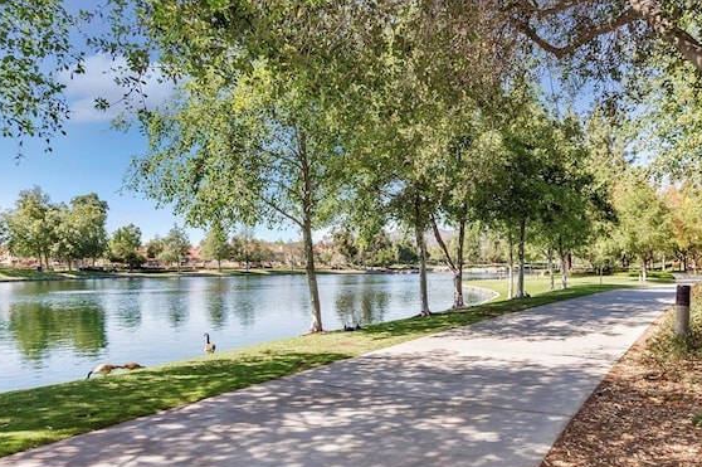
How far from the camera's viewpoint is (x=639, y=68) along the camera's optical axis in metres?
8.77

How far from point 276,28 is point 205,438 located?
4.45 meters

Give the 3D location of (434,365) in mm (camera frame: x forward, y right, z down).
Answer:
(7790, 1328, 2095)

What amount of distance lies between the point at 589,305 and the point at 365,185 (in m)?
9.02

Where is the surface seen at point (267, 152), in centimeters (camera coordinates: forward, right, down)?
(1454, -240, -232)

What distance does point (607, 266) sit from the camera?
52497 mm

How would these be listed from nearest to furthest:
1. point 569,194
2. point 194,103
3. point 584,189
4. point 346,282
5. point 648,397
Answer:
point 648,397 → point 194,103 → point 569,194 → point 584,189 → point 346,282

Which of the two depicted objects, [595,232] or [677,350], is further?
[595,232]

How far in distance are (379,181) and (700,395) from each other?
1170cm

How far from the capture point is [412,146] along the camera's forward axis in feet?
44.1

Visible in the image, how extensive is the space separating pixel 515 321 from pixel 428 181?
5683 millimetres

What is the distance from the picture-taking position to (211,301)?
3717 cm

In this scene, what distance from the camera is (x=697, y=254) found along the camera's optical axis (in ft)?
144

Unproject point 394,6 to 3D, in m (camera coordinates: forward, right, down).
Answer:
(6.13, 0.53, -2.76)

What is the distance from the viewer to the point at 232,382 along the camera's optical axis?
6.99 metres

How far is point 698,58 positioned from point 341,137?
9.79m

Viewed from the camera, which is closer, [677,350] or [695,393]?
[695,393]

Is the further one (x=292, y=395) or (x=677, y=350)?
(x=677, y=350)

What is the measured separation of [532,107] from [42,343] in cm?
1932

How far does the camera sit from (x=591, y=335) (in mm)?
10598

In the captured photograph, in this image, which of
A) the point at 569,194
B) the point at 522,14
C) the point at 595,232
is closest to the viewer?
the point at 522,14

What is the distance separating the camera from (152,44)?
626cm

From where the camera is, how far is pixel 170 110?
48.0 ft
